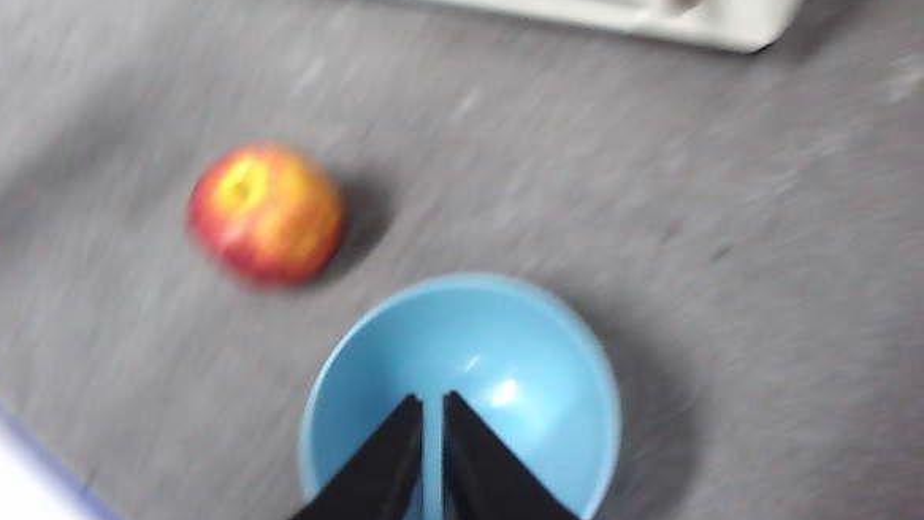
Question: How far past the fingertips, in the pointing direction, is the apple seen at (267, 213)?
Answer: Roughly 22.7 centimetres.

Question: How far past the fingertips, in the pointing direction, is the blue bowl seen at (520, 412)?
Answer: Roughly 15.7 centimetres.

Question: How far left or right should I steer the arm to line up with the blue bowl seen at (520, 412)?
Answer: Right by 3.9 centimetres.

Question: From the wrist camera, does the apple seen at (267, 213) show up left or right of the gripper?
Answer: Left.

